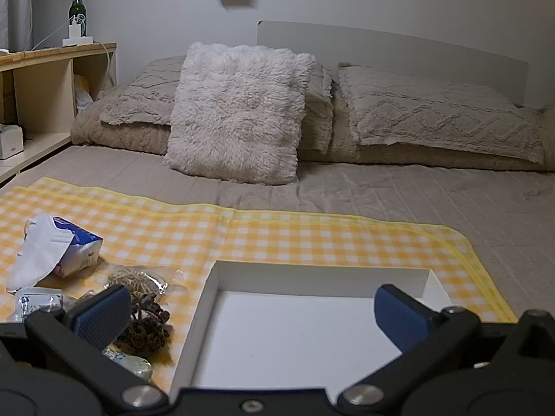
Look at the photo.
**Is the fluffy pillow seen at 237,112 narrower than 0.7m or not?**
yep

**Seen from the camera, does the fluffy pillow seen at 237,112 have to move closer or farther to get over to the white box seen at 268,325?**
closer

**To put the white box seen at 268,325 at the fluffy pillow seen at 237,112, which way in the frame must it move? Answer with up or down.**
up

